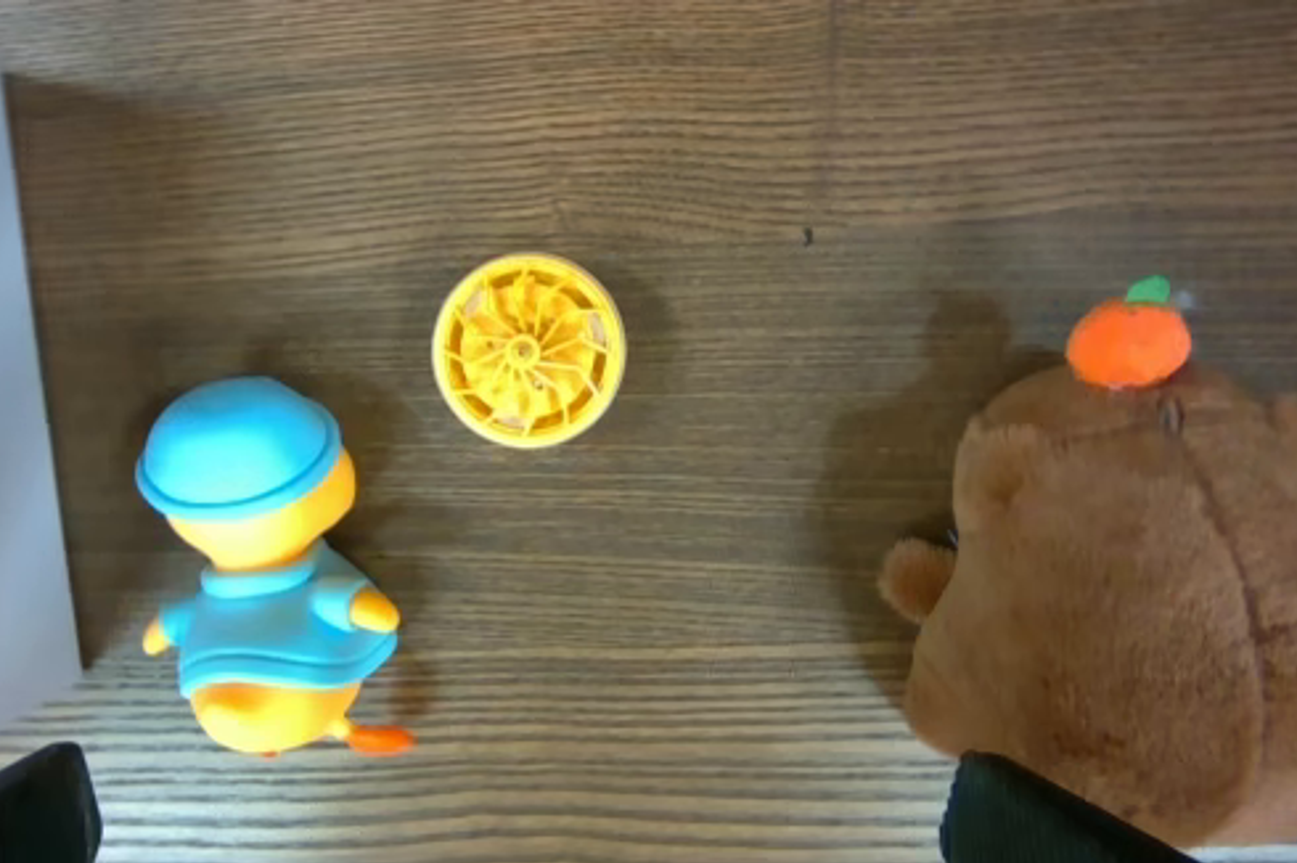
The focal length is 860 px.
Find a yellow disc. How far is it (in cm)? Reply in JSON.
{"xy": [530, 345], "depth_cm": 22.7}
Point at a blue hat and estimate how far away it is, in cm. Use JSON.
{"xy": [244, 440], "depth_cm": 21.7}
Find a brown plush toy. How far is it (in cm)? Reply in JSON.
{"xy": [1144, 657], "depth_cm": 17.3}
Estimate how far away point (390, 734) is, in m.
0.260
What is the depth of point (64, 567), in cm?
27.3
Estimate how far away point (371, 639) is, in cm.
24.3
